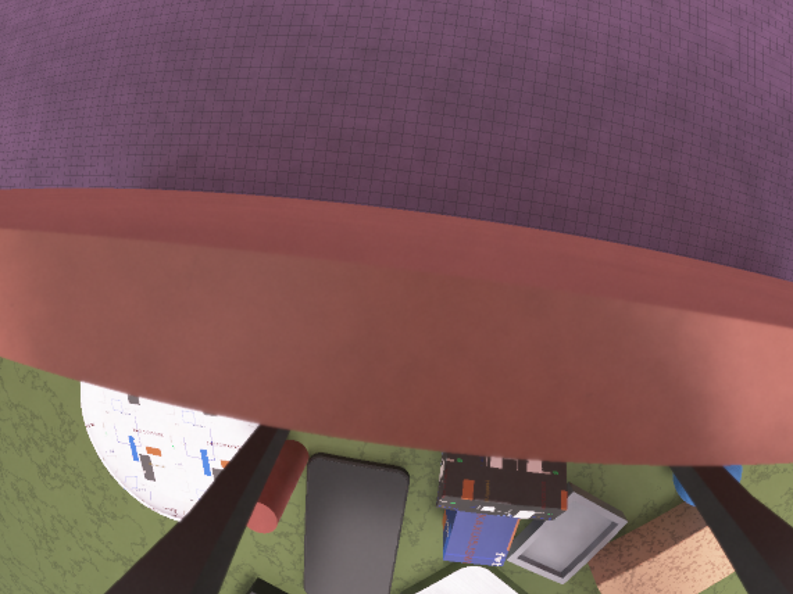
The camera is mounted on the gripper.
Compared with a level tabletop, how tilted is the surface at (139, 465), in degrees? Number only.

0

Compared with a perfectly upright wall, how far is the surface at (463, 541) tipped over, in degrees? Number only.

90

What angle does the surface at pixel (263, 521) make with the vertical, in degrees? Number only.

90

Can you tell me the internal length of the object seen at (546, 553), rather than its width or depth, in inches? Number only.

3

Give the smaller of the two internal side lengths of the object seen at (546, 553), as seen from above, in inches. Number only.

2

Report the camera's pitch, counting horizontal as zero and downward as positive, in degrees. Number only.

78

